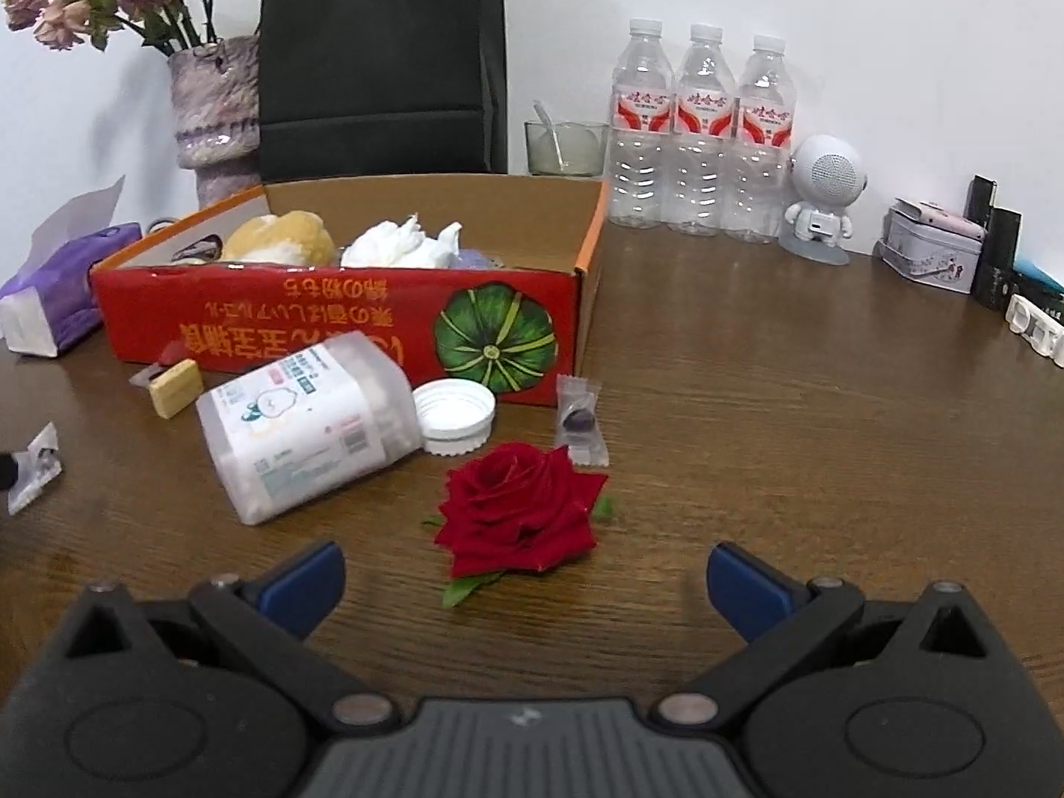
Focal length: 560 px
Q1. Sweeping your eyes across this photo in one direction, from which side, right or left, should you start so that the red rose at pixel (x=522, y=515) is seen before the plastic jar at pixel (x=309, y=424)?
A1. right

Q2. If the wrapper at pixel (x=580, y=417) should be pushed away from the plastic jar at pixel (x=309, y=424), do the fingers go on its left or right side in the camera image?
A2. left

